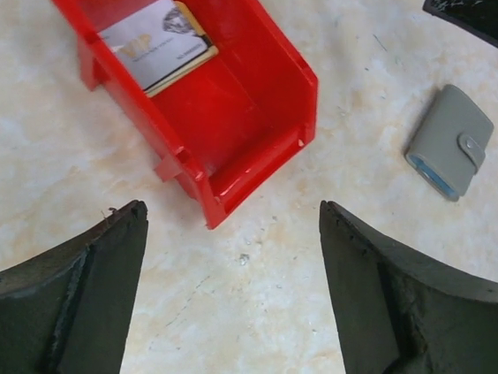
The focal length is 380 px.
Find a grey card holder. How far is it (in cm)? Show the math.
Pixel: (445, 153)
Edge pixels: (420, 124), (483, 161)
Span in the image = √((483 − 420)² + (161 − 124)²) = 73 px
Actual span ≈ 8.0 cm
Depth = focal length × actual span ÷ span in the image = 380 × 8.0 ÷ 73 = 41.6 cm
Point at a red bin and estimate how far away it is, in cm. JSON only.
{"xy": [227, 124], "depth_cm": 32.9}
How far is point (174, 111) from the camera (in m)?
0.314
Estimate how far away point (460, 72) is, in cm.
44.5
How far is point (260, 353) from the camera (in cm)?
30.7
